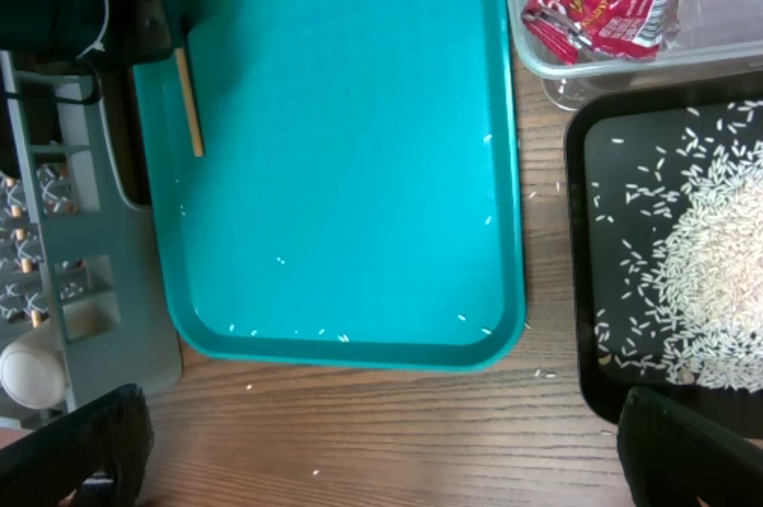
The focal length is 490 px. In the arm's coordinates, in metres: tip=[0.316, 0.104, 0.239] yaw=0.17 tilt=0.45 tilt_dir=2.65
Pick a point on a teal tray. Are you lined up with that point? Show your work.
Teal tray: at (337, 222)
Where the gripper would land: (515, 235)
Error right in the image ≈ -0.131 m
Error up in the image ≈ -0.001 m
Image right, in the arm's axes = (cos(yaw), sin(yaw)) = (cos(0.17), sin(0.17)) = (0.986, 0.169)
Image up, in the arm's axes = (-sin(yaw), cos(yaw)) = (-0.169, 0.986)
Move = error right × image right + error up × image up = -0.131 × (0.986, 0.169) + (-0.001) × (-0.169, 0.986) = (-0.129, -0.023) m
New position = tip + move = (0.316, 0.104) + (-0.129, -0.023) = (0.187, 0.081) m
Length of the move = √((-0.129)² + (-0.023)²) = 0.131 m
Lined up (within 0.02 m)? 0.131 ≥ 0.02, so no
